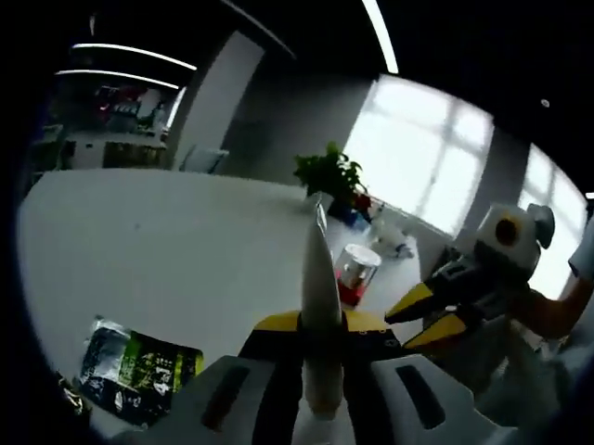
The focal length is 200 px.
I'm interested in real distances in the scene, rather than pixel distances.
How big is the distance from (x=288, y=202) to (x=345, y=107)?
6.835ft

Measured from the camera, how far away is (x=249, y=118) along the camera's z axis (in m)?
2.803

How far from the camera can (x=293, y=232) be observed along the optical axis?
0.650 meters

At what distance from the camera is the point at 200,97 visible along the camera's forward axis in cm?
171.1

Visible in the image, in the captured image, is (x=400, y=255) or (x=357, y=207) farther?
(x=357, y=207)

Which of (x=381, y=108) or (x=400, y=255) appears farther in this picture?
(x=381, y=108)

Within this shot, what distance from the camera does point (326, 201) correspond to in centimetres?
98.4

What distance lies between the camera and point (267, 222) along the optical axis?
0.636m

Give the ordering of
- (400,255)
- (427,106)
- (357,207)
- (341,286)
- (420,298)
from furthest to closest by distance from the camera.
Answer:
1. (427,106)
2. (357,207)
3. (400,255)
4. (341,286)
5. (420,298)

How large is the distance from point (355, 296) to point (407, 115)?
267.3cm

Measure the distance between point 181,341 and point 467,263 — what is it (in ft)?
1.077

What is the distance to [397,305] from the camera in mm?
139

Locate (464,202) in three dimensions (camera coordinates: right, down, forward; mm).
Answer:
(1766, -289, 1829)

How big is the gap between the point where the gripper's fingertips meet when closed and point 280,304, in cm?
20.6

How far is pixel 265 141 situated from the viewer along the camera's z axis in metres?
2.752

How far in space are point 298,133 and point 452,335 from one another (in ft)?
9.464

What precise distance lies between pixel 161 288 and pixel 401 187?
241.1 centimetres

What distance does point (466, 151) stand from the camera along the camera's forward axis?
1750 millimetres

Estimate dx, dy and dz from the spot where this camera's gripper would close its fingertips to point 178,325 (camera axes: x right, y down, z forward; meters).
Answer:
(-0.169, 0.073, 0.053)

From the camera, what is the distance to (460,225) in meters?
1.840

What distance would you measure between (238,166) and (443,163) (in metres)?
2.995

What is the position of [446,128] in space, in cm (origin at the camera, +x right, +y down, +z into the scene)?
(165.4, -124.4, 183.5)

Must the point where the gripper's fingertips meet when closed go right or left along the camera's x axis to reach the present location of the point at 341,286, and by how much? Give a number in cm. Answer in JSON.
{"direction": "right", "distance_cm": 2.6}

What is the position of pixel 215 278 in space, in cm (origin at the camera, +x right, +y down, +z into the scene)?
(-17.0, 8.8, 29.4)

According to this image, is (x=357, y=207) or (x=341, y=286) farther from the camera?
(x=357, y=207)

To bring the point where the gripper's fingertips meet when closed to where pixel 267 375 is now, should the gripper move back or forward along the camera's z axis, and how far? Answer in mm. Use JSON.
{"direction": "back", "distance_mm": 73}

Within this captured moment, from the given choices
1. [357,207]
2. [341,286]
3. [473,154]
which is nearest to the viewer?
[341,286]
